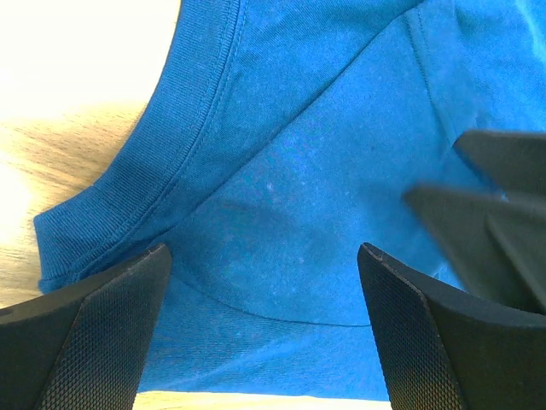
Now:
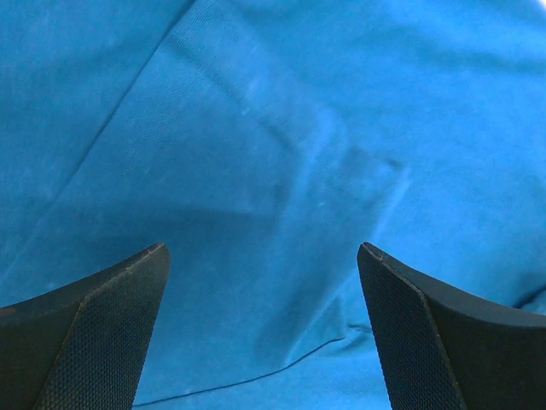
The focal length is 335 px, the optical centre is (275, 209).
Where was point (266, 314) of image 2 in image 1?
hidden
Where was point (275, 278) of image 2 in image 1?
[397, 241]
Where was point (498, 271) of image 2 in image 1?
hidden
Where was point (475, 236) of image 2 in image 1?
hidden
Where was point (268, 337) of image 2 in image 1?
hidden
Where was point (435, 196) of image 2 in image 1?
hidden
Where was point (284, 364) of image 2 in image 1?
hidden
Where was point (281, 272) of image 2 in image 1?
[401, 238]
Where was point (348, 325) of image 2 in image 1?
hidden
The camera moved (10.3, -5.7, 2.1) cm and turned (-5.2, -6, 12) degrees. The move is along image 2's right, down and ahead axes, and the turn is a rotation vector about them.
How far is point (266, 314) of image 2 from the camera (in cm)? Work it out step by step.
Same point in image 1: hidden, so can't triangulate
Depth by eye ≈ 19.3 cm
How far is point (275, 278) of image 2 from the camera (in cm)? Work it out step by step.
Same point in image 1: (397, 241)
Lens distortion: small
Without the rotation = (397, 241) rotated by (5.2, 6, -12) degrees = (439, 180)
Parallax in x = 439 − 275 = 164 px
Pixels from centre = 439 − 275 = 164 px
Depth = (focal length × move right − pixels from centre × move ahead) ÷ parallax = (335 × 10.3 − 164 × 2.1) ÷ 164 = (3450.5 − 344.4) ÷ 164 = 3106.1 ÷ 164 = 18.9 cm
